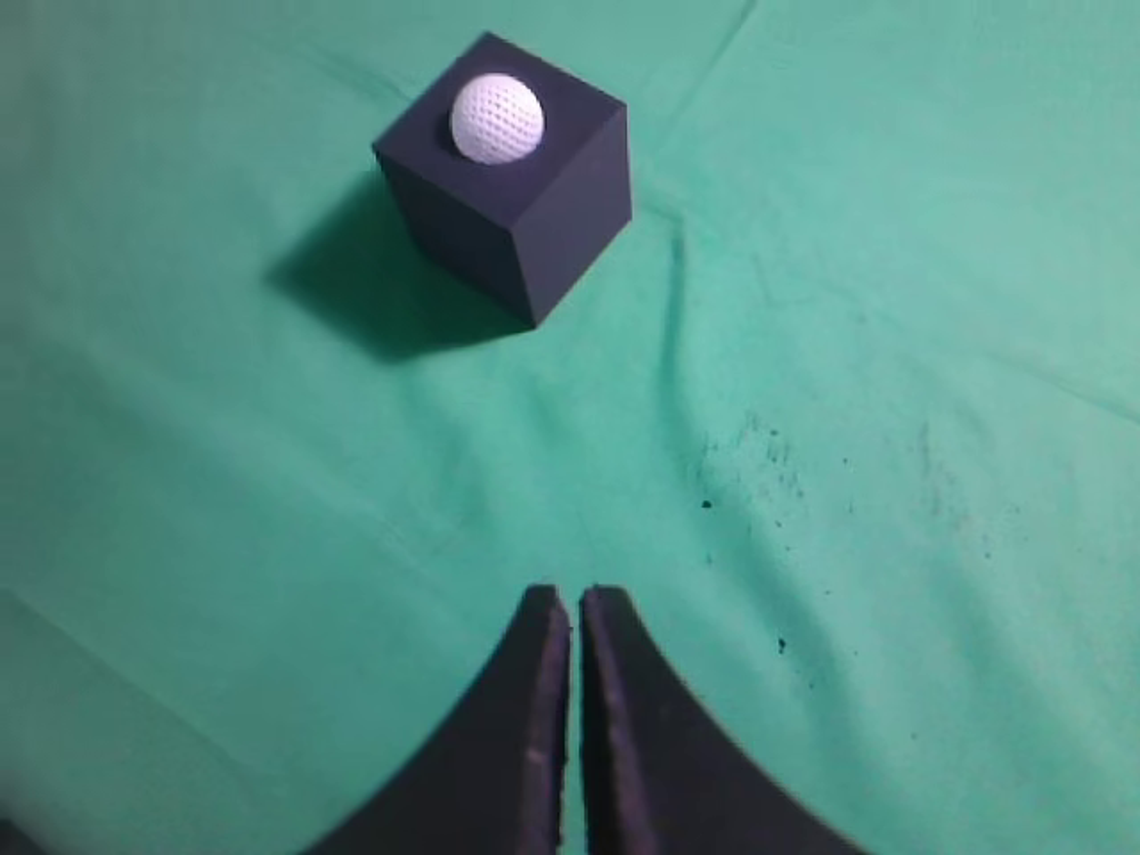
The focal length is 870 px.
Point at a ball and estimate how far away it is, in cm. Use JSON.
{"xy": [497, 120], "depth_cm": 36.4}
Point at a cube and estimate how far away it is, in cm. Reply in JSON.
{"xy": [535, 198], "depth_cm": 36.0}
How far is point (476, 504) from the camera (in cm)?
39.1
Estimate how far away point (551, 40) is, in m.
0.513
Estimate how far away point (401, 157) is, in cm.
37.6
